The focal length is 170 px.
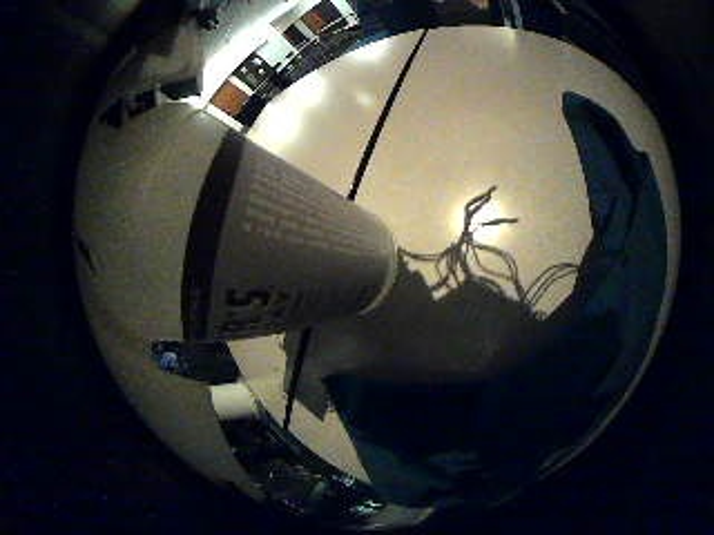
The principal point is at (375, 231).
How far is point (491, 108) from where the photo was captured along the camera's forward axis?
0.127 meters

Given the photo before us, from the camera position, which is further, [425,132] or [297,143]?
[297,143]

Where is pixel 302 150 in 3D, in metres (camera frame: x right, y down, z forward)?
(-0.129, -0.121, 0.254)

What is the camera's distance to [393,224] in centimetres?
13.9

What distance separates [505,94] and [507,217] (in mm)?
147

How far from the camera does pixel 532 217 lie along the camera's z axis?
0.299 feet

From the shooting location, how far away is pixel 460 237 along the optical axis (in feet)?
0.368

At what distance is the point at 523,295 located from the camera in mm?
81

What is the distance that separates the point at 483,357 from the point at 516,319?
0.033 meters

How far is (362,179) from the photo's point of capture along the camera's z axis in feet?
0.561

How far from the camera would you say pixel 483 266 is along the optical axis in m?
0.099

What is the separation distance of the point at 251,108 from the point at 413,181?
8.242ft

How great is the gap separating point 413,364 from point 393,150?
0.623 feet

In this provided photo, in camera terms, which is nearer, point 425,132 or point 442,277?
point 442,277

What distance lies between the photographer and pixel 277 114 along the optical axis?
452 mm

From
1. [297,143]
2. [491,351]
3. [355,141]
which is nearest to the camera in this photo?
[491,351]

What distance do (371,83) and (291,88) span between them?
22.65 inches

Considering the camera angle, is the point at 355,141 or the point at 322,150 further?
the point at 322,150

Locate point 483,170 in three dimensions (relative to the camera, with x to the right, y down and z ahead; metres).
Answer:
(0.083, -0.041, 0.118)

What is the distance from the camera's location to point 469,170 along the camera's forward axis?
0.123m

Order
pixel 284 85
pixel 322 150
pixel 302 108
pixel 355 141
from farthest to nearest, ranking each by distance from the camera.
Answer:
1. pixel 284 85
2. pixel 302 108
3. pixel 322 150
4. pixel 355 141

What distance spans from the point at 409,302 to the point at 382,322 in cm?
2.7

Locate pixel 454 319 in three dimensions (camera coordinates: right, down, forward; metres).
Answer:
(0.051, 0.066, 0.097)
